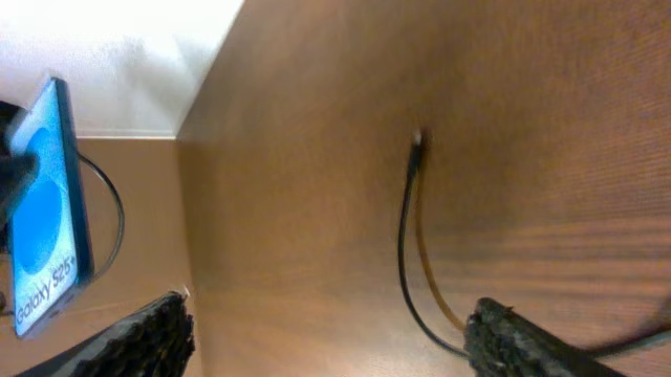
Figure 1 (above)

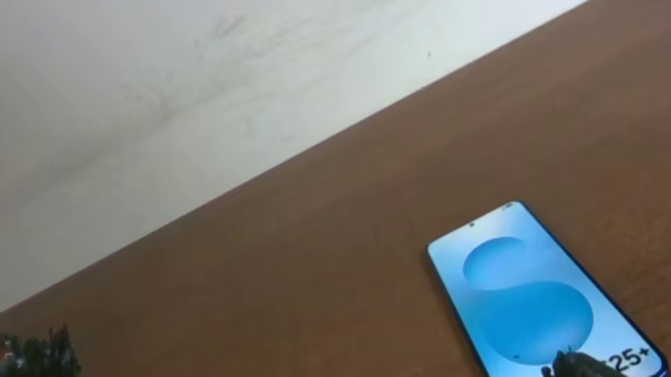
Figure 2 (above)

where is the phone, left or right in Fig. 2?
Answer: Right.
